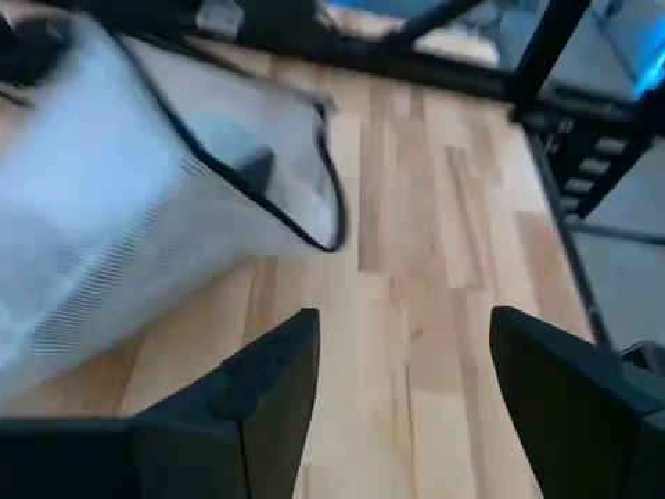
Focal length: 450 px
Looking at this photo, what's the depth of the spot at pixel (593, 196), in cm? Return JSON.
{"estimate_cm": 72.3}
the depth at the spot at pixel (492, 268), in cm? Return JSON.
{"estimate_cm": 43.6}
In the actual world, the spot at pixel (633, 190) is how far from the spot at pixel (351, 283), in cm? Return JSON.
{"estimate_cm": 231.3}
If you measured from the camera, would the spot at pixel (633, 190) or the spot at pixel (502, 132) be closer? Return JSON.
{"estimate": "spot at pixel (502, 132)"}
camera to the spot at pixel (507, 437) distance pls
Report lengths in cm. Return JSON.
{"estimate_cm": 33.3}
Range to the spot at pixel (351, 283), in cm? Return JSON.
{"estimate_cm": 39.9}
